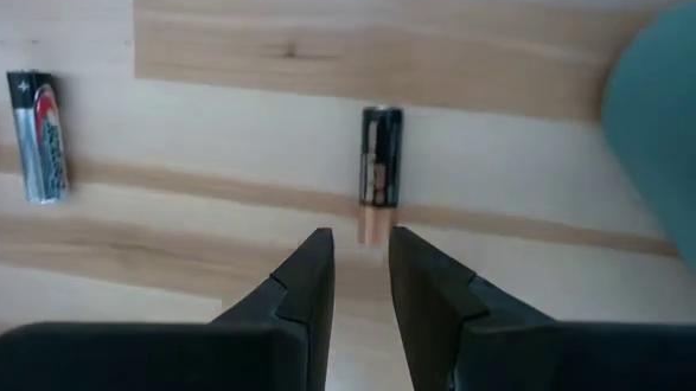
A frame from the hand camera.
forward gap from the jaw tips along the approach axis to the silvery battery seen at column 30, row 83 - 4.7 cm.
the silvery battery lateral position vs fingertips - 11.7 cm to the left.
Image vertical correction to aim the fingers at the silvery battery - Up.
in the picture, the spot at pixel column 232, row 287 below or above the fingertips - Below.
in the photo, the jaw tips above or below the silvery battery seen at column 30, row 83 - Below.
